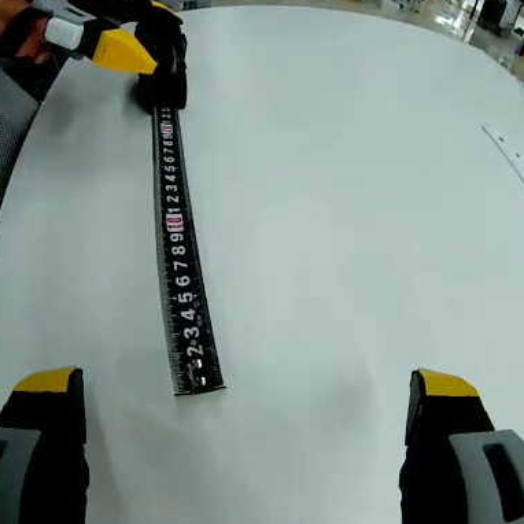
Query: For a 1cm opening, is the black tape measure at column 194, row 360 narrow enough?
Result: No
